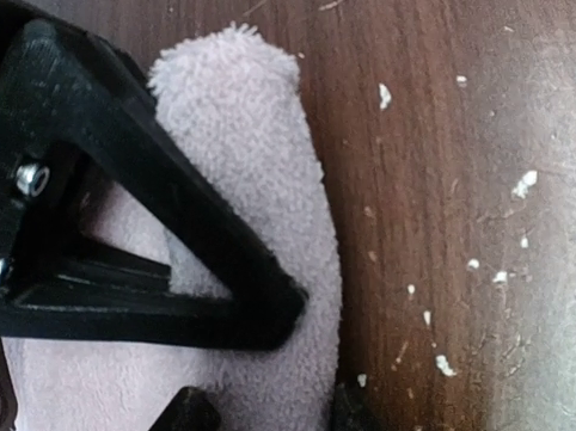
how far is the towel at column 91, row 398 in front of gripper along the direction its pointing
Measure in m. Answer in a sentence.
The forward distance from the fingertips along the gripper's pointing direction to the towel is 0.015 m.

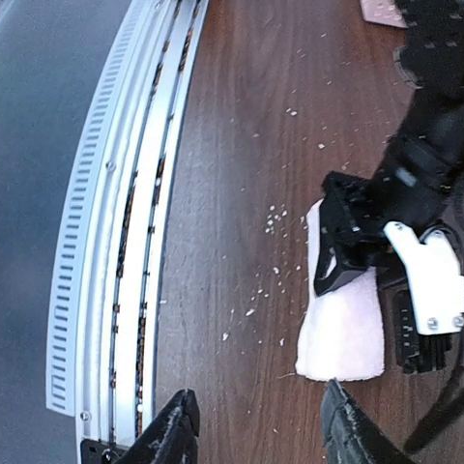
how far is the pink towel at column 341, row 333 in front of gripper along the direction its pointing
Measure in m. Answer in a sentence.
The forward distance from the fingertips along the gripper's pointing direction to the pink towel at column 341, row 333 is 0.122 m.

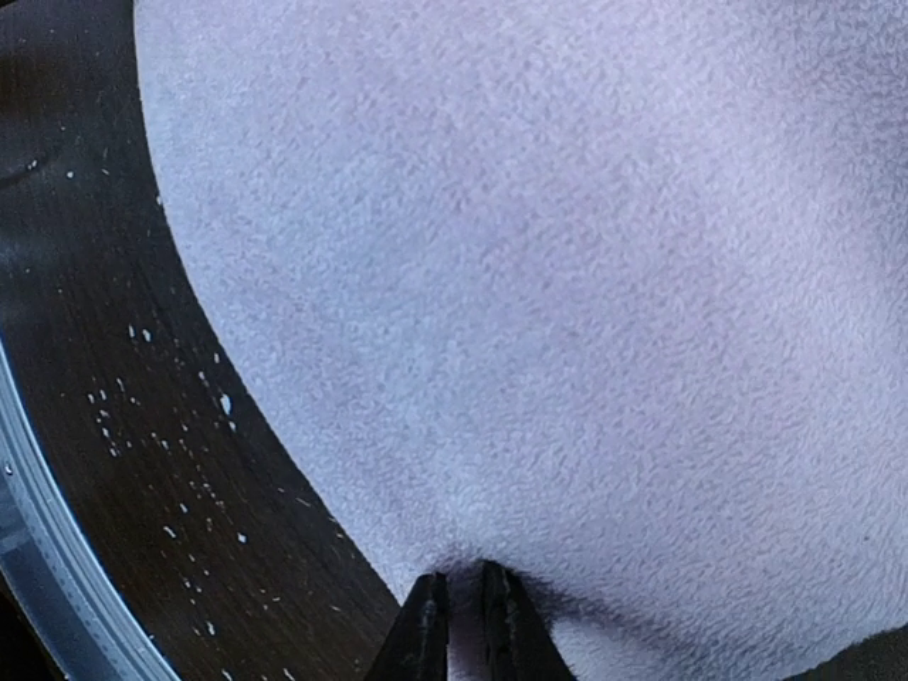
how far is the towel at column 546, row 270 in front of gripper along the direction its pointing
Measure in m. Answer in a sentence.
The forward distance from the fingertips along the gripper's pointing direction to the towel is 0.017 m.

